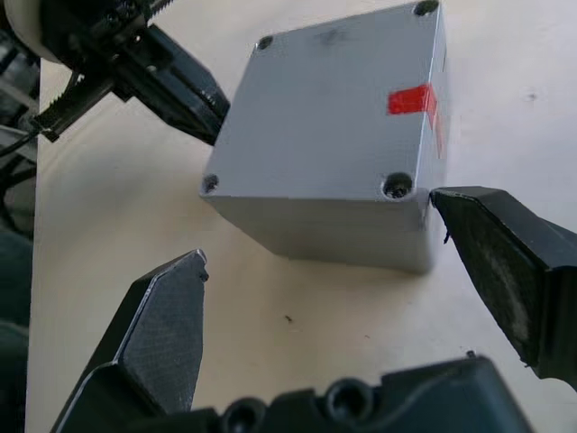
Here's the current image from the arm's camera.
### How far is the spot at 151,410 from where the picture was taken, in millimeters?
68 millimeters

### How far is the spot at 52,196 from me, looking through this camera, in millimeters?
300 millimeters

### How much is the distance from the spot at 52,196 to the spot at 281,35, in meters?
0.260 meters

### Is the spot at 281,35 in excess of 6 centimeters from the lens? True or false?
true

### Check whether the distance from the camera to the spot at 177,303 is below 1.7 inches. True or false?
false

